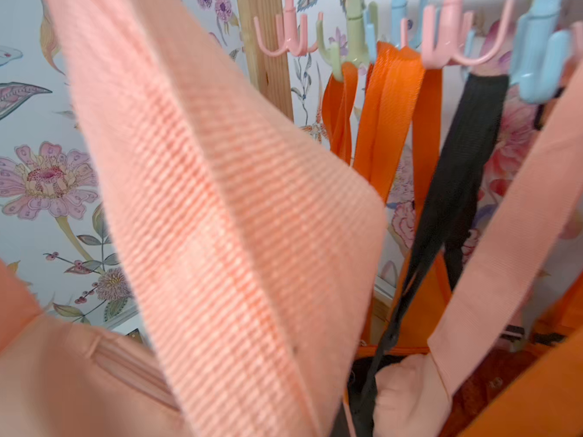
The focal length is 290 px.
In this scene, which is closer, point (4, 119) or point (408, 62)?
point (408, 62)

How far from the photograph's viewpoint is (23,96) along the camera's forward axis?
46.9 cm

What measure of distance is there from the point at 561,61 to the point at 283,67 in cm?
23.3

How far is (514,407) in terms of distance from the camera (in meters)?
0.195

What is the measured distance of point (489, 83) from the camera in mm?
184

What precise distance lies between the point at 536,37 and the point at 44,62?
2.065 feet

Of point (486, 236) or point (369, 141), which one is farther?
point (369, 141)

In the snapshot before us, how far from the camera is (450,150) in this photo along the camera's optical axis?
0.198 meters

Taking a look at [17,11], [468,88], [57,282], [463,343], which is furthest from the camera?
[57,282]

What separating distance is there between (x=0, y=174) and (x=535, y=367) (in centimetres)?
71.6

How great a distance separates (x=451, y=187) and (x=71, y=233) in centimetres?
66.7

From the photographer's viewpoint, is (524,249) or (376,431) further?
(376,431)

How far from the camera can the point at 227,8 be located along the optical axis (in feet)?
1.937

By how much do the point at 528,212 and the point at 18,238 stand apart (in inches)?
28.82

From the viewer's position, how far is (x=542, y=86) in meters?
0.156

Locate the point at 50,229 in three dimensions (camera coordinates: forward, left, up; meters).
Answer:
(0.563, 0.450, -0.018)

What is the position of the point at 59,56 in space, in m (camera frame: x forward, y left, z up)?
(0.473, 0.372, 0.244)

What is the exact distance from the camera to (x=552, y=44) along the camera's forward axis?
5.72 inches

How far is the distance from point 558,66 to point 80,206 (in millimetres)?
701

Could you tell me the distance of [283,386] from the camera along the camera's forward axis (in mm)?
58

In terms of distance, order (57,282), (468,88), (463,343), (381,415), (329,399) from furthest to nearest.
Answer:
1. (57,282)
2. (381,415)
3. (463,343)
4. (468,88)
5. (329,399)

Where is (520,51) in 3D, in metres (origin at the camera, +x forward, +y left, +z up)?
(0.168, -0.140, 0.095)

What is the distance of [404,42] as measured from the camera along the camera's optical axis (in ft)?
0.668
